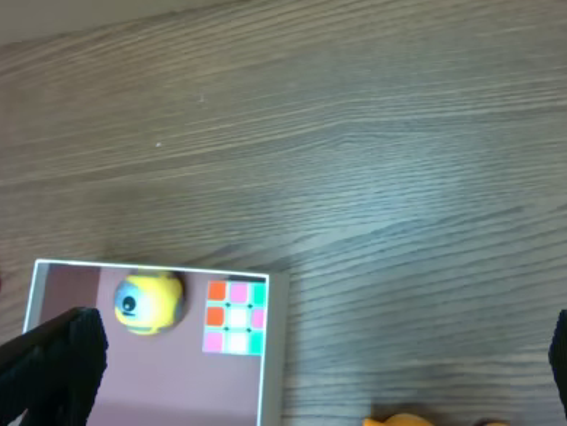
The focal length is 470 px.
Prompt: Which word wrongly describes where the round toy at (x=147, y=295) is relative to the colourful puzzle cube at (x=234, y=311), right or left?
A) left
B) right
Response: B

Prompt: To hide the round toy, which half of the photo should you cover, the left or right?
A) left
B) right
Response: A

